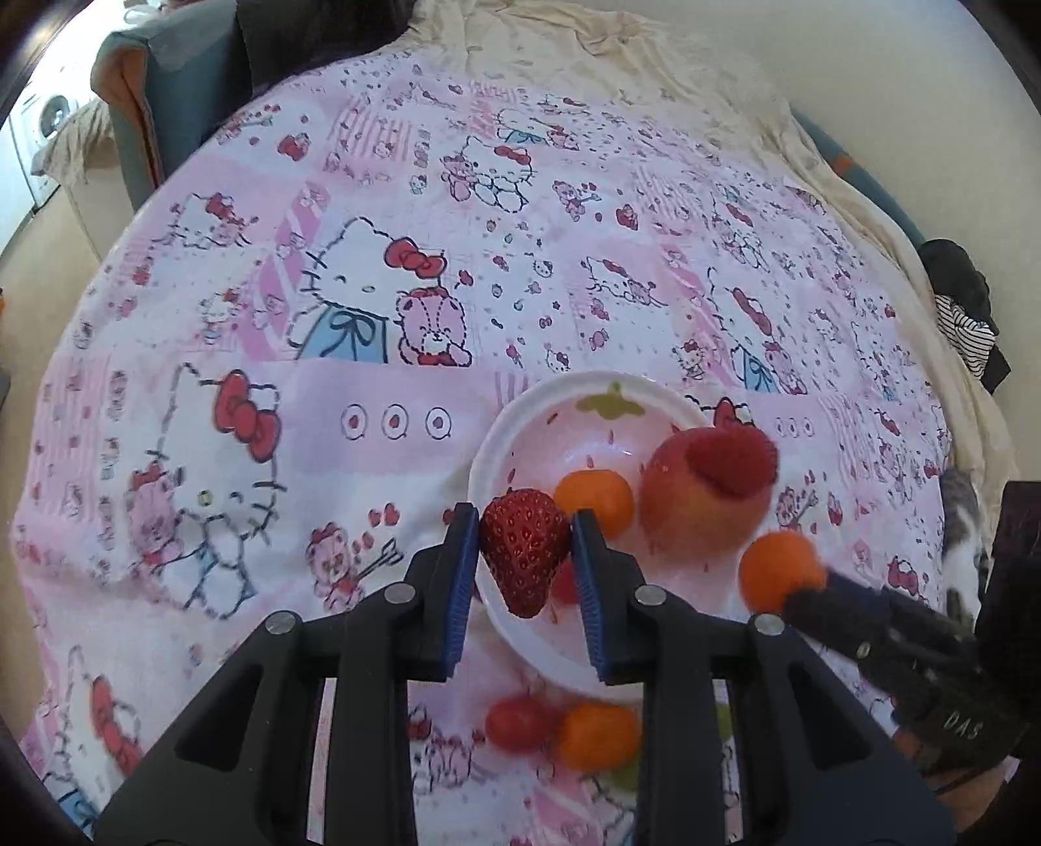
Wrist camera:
Compared with the spot now at the image centre, does the cloth seen at [218, 474] slip out of the picture earlier or later when the camera turns right?
Answer:
earlier
If the photo is trimmed a little at a time from the top, which of the strawberry seen at [526, 535] or the red tomato seen at [518, 723] gets cut off first?
Answer:
the strawberry
